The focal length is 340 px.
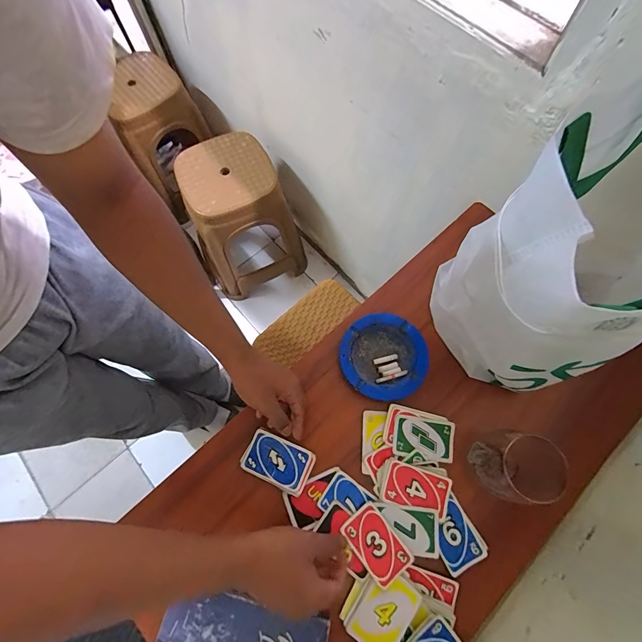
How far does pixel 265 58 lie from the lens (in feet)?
2.771

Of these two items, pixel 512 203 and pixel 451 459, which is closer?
pixel 512 203

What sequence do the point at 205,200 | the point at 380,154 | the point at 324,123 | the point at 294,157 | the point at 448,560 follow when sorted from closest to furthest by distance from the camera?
the point at 448,560 → the point at 380,154 → the point at 324,123 → the point at 205,200 → the point at 294,157

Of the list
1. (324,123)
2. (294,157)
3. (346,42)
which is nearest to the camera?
(346,42)

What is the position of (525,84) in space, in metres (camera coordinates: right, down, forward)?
(0.269, -0.310, 0.440)

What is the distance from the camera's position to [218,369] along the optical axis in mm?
1096

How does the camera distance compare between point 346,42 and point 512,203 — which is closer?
point 512,203

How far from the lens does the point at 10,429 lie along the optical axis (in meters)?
0.480

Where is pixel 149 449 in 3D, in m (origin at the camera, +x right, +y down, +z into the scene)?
(-0.714, 0.537, 1.399)

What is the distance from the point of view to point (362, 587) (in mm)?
417

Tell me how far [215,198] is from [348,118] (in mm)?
424

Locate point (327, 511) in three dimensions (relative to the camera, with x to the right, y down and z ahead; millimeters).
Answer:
(9, 255, 449)

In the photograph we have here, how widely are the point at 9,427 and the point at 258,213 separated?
28.14 inches

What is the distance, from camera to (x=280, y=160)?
1.135 metres

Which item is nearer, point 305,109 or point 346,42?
point 346,42

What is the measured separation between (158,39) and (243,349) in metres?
1.314

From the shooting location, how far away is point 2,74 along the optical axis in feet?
0.656

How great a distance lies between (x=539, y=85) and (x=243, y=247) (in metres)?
1.112

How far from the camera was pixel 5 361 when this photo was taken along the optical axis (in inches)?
16.83

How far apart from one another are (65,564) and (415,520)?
377 mm

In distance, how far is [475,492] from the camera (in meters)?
0.455

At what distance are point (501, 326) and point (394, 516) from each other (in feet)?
0.949

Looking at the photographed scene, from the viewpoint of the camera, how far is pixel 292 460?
466 millimetres
